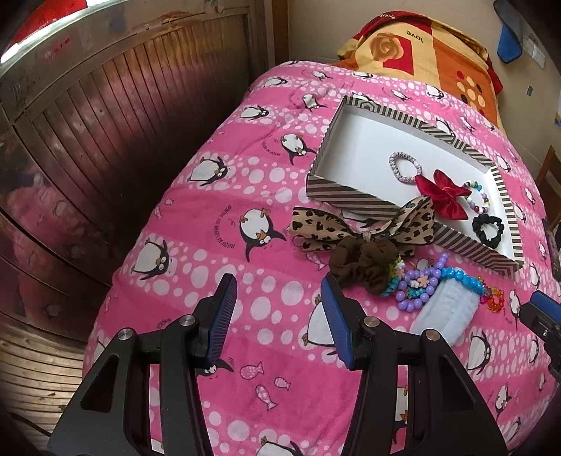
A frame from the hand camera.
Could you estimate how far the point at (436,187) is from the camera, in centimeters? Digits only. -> 22
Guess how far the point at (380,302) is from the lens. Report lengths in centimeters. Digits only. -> 18
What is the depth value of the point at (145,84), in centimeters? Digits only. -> 26
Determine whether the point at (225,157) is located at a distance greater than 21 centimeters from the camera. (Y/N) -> Y
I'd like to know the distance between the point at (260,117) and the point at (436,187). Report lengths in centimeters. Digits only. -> 28
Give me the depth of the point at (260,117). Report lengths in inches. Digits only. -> 12
